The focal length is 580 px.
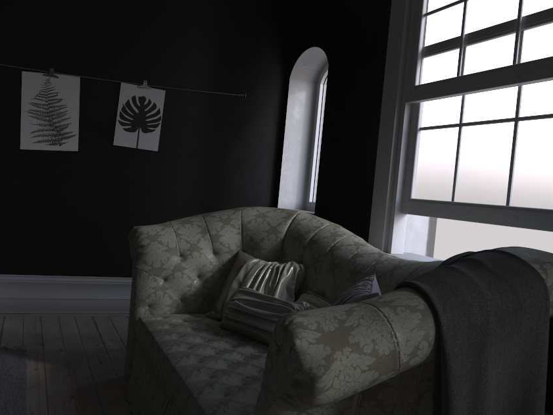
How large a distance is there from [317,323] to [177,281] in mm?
2352

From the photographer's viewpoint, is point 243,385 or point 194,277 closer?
point 243,385

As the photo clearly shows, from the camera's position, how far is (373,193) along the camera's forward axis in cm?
399

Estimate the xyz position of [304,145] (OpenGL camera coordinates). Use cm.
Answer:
(28, 63, -593)

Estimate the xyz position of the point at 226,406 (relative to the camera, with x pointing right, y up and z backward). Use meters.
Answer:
(-0.18, -0.73, -2.15)

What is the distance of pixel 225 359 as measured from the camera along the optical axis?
2701 mm

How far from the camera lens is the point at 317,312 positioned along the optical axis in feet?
4.88

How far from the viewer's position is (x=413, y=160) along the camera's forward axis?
147 inches

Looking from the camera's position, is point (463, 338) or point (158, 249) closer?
point (463, 338)

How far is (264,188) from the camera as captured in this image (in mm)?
5894

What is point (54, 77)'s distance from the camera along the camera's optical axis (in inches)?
200

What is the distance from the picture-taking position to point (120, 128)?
17.4 ft

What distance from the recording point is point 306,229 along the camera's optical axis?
145 inches

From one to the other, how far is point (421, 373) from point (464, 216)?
1766 mm

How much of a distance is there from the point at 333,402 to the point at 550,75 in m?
2.04

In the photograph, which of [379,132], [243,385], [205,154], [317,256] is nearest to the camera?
[243,385]

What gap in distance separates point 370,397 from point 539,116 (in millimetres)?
1879

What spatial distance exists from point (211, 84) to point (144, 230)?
2.32 m

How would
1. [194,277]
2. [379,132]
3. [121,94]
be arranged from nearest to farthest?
1. [194,277]
2. [379,132]
3. [121,94]

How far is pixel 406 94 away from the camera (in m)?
3.77

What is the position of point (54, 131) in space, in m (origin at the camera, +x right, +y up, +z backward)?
(-1.92, 0.66, -5.10)

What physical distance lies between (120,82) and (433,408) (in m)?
4.54

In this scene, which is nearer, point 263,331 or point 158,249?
point 263,331
